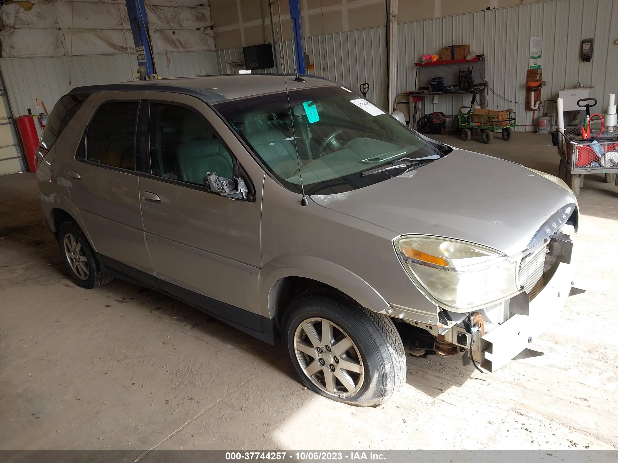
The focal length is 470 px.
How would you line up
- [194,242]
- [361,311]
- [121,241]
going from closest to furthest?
1. [361,311]
2. [194,242]
3. [121,241]

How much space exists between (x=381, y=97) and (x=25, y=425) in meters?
12.0

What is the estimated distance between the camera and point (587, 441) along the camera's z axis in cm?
216

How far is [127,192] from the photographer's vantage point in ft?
10.1

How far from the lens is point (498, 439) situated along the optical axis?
87.0 inches

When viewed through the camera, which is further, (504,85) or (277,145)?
(504,85)

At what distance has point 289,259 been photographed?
2320 mm

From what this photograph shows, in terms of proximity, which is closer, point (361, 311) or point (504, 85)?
point (361, 311)

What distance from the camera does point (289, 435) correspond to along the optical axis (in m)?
2.35

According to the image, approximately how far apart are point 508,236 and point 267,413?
152 cm

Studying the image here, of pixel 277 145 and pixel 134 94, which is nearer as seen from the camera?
pixel 277 145

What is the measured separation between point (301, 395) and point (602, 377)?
165 cm

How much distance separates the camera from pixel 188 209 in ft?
8.90

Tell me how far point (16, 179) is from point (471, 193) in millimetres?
10872

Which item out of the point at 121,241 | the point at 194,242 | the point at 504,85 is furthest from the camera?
the point at 504,85

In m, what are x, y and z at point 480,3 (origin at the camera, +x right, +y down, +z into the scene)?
(3.91, -5.22, 10.77)

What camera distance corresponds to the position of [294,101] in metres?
2.88

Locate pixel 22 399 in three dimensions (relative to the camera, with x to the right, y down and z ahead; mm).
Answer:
(-1713, 1004, 2818)

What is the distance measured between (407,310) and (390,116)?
5.82ft

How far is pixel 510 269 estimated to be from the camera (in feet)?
6.54

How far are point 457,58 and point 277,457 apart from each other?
36.1ft

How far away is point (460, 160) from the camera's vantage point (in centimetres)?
287

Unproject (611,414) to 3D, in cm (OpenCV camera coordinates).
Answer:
(149, 90, 231)
